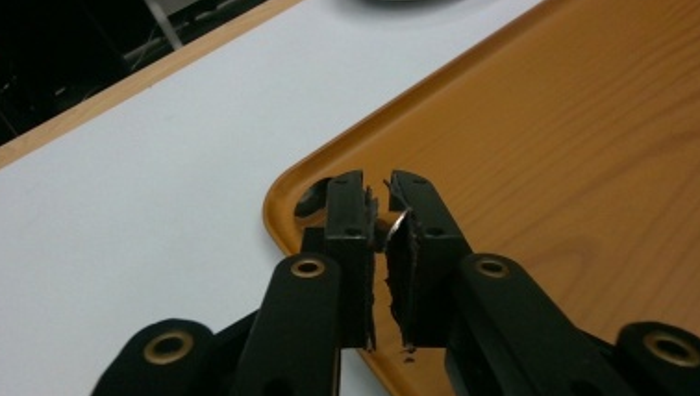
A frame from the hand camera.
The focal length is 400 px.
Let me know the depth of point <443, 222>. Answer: Approx. 8.4 centimeters.
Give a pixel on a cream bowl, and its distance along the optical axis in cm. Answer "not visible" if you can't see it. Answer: not visible
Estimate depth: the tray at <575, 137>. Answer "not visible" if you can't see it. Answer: Approx. 22.9 centimeters.
